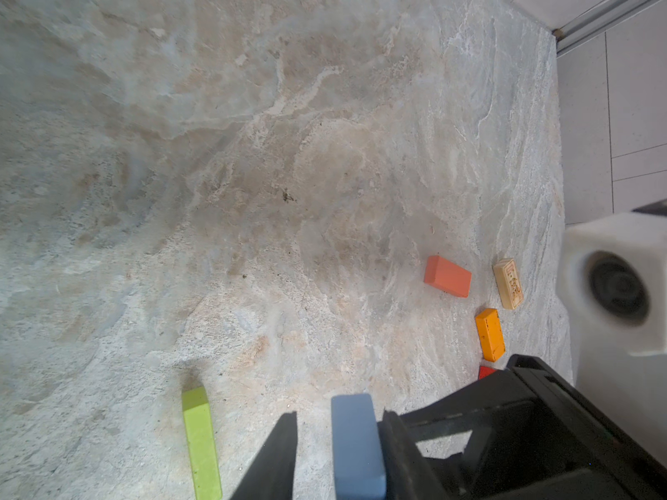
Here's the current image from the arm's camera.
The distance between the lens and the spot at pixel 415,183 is 31.5 cm.
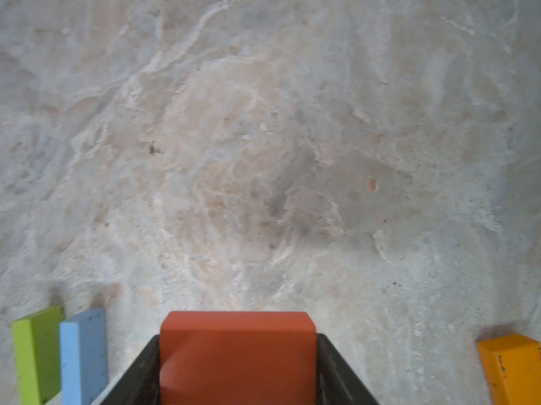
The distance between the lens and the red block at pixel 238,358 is 7.7 cm.
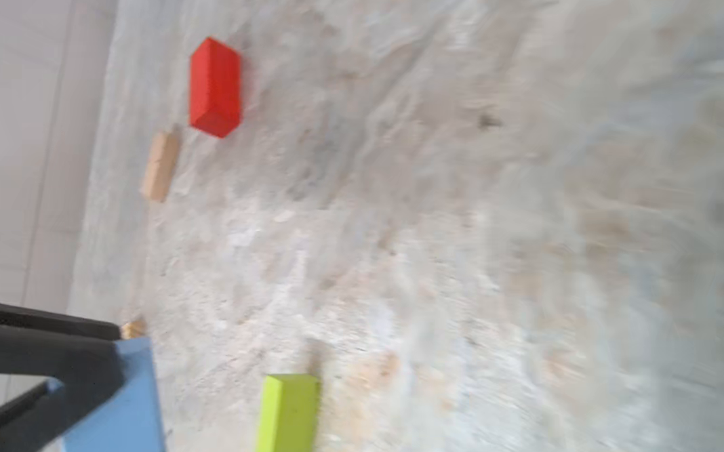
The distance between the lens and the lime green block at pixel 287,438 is 22.8 cm.
